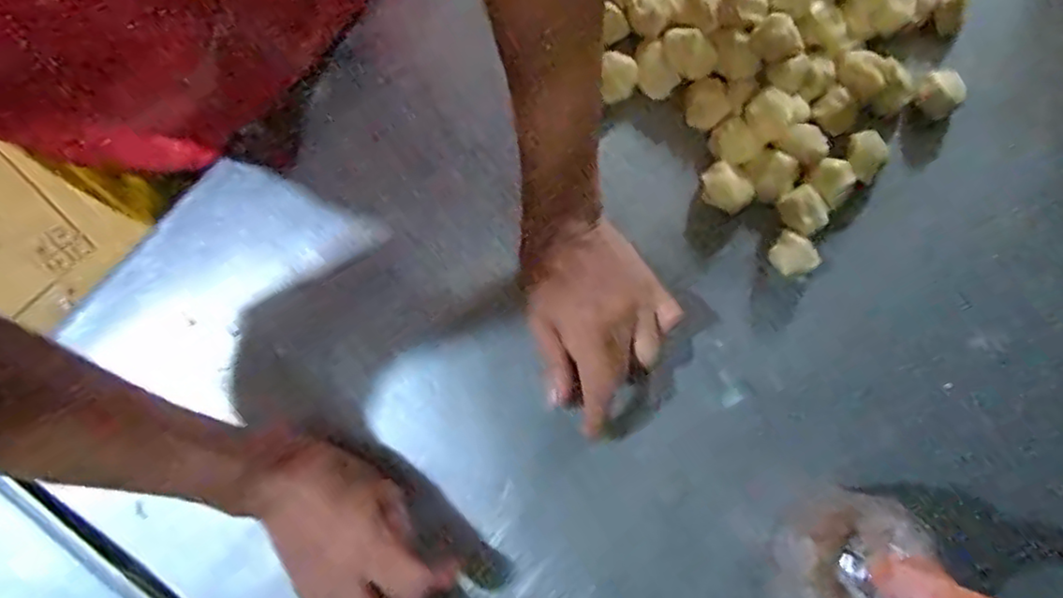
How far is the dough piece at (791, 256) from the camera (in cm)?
48.5
